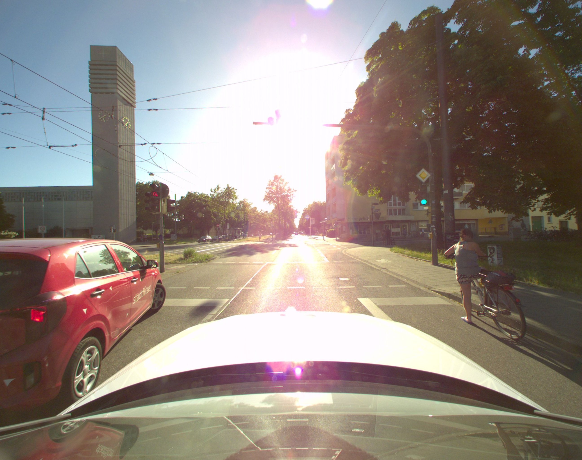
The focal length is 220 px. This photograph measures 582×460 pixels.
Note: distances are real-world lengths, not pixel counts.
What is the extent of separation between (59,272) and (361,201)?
131 feet

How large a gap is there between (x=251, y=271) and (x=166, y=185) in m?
4.85

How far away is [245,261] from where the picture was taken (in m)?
11.4

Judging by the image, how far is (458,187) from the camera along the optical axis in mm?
18219

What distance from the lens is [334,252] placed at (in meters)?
15.6

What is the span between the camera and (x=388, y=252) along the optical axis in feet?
41.6

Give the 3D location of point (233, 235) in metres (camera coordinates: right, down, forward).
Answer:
(-14.93, 1.51, 52.79)

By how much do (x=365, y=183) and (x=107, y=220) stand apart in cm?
5213

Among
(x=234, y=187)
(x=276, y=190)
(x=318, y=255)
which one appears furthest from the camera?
(x=234, y=187)

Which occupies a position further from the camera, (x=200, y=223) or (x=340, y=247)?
(x=200, y=223)

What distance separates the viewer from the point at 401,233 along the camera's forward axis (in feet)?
132

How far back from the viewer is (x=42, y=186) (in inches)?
2234

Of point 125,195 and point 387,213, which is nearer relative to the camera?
point 387,213

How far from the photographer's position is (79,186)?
57.2 metres

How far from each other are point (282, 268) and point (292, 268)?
424 mm

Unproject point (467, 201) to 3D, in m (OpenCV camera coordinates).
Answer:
(7.45, -1.15, 9.40)

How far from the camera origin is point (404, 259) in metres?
10.2

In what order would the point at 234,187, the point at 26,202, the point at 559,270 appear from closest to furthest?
the point at 559,270 → the point at 234,187 → the point at 26,202

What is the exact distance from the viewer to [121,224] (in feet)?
146

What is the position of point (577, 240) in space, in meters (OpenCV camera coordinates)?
(15.28, 0.65, 11.77)

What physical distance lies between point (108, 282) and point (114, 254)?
591 mm

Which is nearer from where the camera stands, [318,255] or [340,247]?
[318,255]

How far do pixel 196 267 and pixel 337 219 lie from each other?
32998 millimetres
